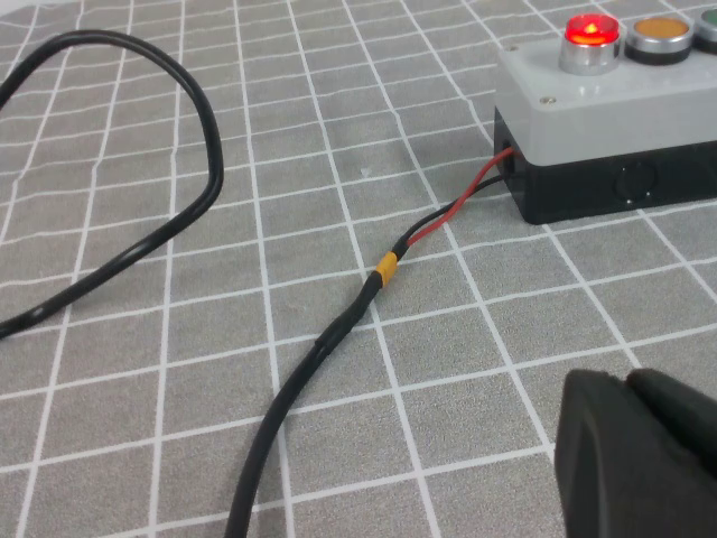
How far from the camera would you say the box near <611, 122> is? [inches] 12.3
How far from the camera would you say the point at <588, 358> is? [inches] 11.0
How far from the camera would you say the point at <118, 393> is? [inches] 11.6
